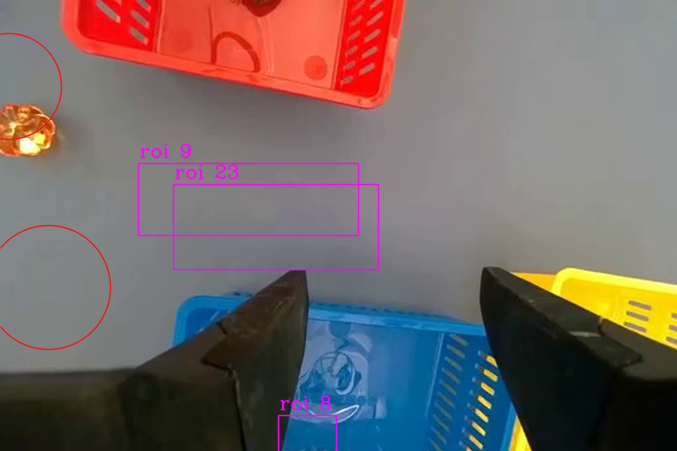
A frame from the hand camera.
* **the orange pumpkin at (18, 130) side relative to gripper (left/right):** Left.
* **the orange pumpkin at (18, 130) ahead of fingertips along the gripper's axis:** 7.6 cm.
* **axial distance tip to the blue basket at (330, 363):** 8.5 cm.
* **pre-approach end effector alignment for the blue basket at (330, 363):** 2.4 cm to the left, 9.4 cm down.
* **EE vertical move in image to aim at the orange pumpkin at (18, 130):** Up.
